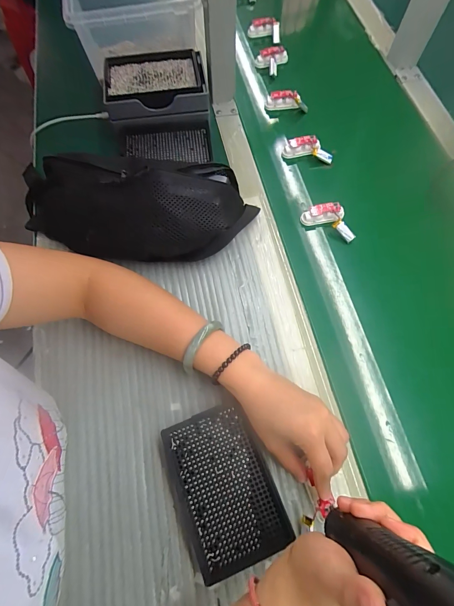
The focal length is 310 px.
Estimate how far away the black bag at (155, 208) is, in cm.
40.5
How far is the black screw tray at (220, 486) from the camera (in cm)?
31.6
